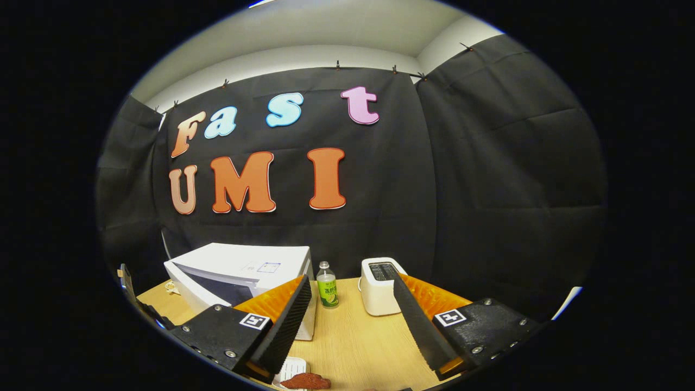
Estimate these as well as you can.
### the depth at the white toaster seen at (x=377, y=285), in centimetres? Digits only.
40.8

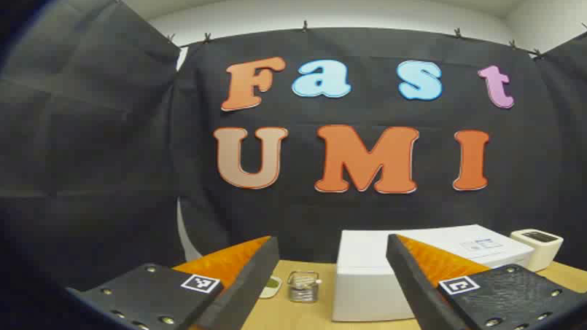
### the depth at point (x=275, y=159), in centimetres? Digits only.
90.5

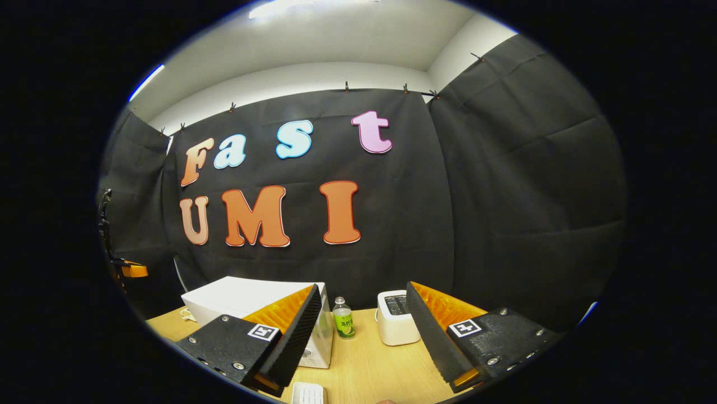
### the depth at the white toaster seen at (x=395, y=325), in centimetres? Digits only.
38.6

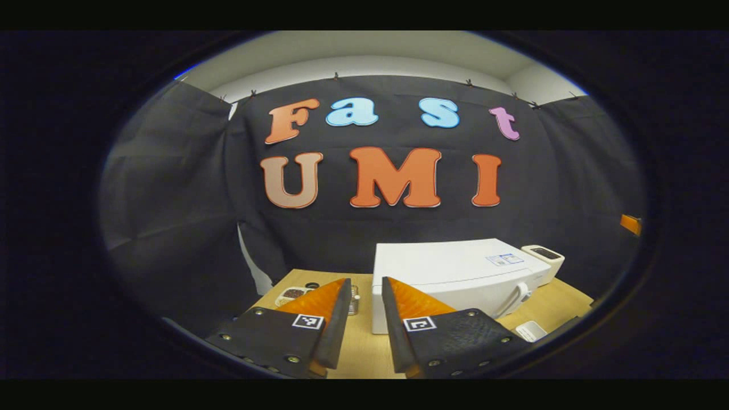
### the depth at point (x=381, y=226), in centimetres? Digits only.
74.4

